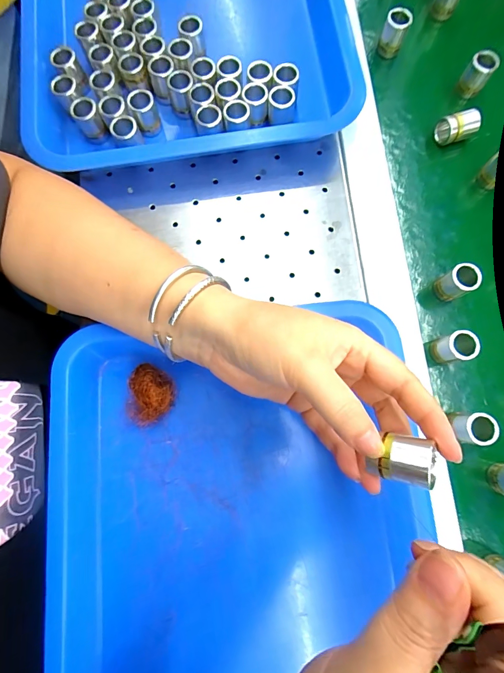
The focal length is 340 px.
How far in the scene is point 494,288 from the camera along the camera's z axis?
329 millimetres

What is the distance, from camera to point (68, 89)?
30.3 cm

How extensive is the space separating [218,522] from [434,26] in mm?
533

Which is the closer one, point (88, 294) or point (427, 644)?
point (427, 644)

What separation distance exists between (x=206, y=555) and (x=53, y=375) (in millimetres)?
176

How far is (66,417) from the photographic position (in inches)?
10.40

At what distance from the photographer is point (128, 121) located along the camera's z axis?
294 mm

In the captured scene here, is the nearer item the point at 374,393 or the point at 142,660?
the point at 374,393

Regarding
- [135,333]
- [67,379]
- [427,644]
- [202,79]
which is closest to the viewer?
[427,644]

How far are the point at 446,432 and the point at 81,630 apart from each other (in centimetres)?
27.9

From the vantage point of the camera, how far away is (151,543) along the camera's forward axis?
255mm

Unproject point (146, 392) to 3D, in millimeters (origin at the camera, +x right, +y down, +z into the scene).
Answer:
(-79, 42, 256)

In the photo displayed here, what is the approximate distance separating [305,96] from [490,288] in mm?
341

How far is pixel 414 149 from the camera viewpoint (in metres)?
0.327

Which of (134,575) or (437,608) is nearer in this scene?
(437,608)

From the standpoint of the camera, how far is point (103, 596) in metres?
0.249

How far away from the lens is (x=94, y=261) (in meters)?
0.225

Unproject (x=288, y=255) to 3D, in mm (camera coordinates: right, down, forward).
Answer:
(32, -72, 302)

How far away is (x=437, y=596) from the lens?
107mm

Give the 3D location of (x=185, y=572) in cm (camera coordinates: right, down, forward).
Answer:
(-4.9, 17.3, 25.1)

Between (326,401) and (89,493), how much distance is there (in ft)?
0.697

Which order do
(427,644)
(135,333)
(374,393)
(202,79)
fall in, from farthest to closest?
(202,79) → (135,333) → (374,393) → (427,644)

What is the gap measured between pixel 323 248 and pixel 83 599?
330 millimetres
